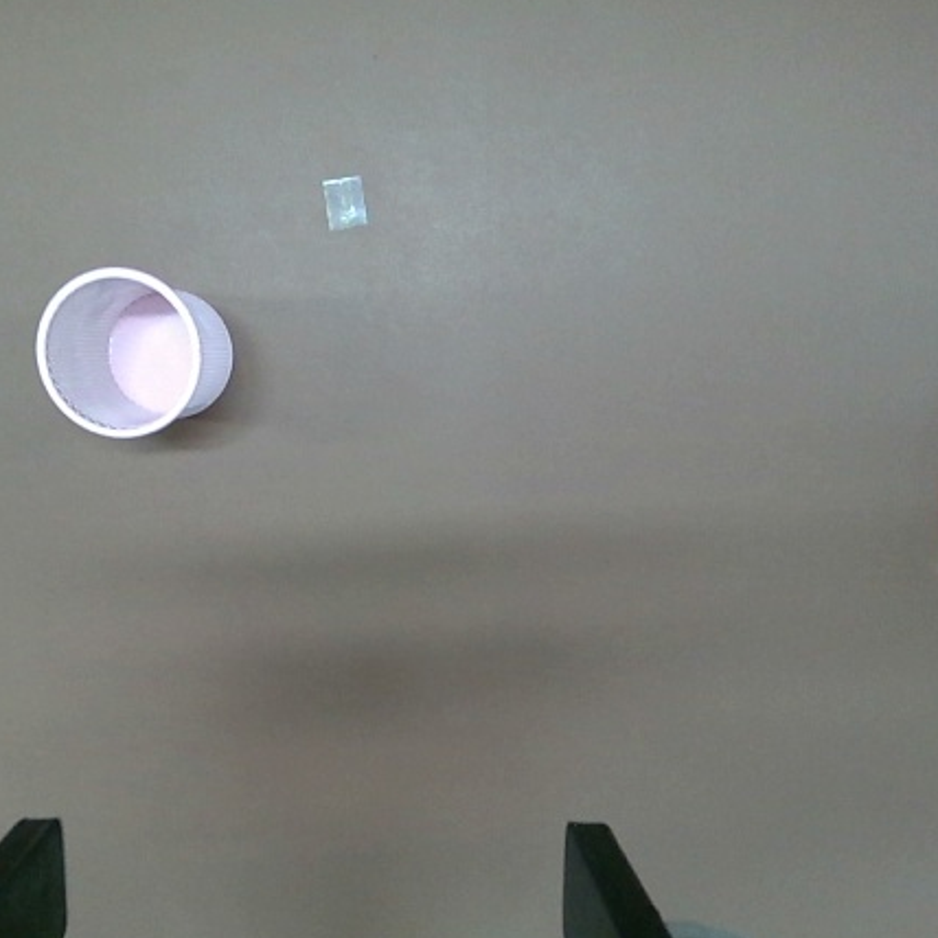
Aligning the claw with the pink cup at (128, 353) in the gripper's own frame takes 5.7 inches left and 5.3 inches up.
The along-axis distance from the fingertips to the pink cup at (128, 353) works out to 15.3 inches.
